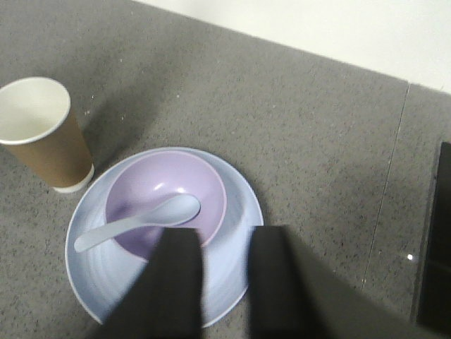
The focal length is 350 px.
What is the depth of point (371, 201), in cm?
45.3
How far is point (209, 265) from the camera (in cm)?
39.3
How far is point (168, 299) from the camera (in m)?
0.077
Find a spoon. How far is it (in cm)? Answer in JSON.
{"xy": [176, 211], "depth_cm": 41.9}
